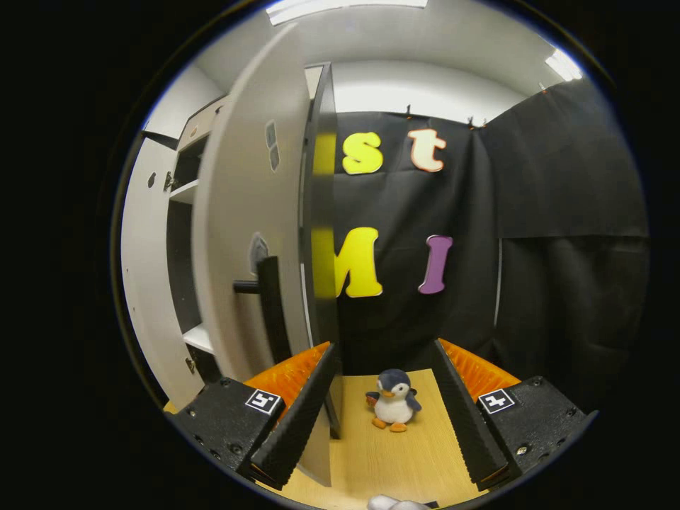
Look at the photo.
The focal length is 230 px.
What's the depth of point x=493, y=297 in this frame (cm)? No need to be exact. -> 96 cm.
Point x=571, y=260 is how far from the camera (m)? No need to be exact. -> 0.53 m.
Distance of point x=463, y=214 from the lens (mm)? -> 995 mm.
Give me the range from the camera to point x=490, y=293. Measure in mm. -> 964 mm.
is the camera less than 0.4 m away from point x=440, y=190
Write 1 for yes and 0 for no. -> 0
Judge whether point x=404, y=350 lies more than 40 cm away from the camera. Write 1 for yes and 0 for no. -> 1
